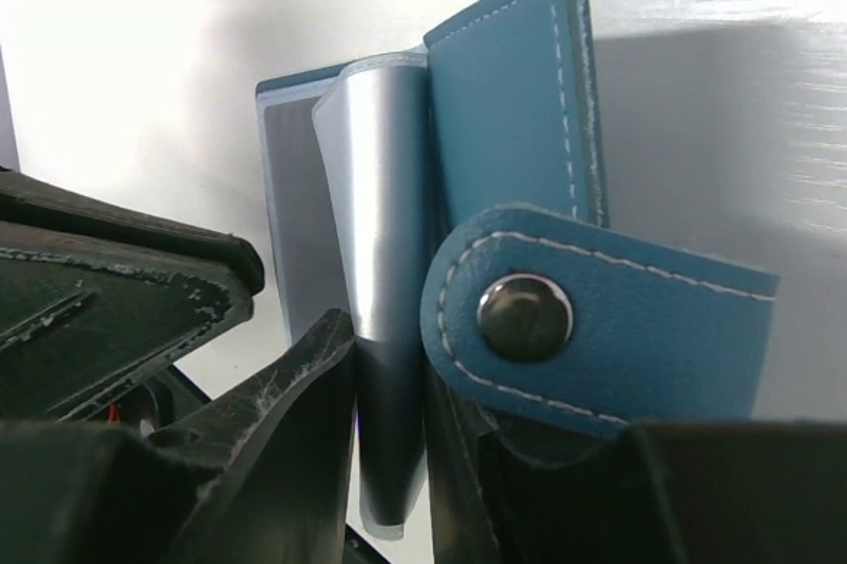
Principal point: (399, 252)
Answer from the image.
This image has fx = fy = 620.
**Question:** Find the round metal stud in the camera frame (x right, y down, z forward) and report its coordinates in centimetres.
**Answer:** (1.7, 0.8, 8.2)

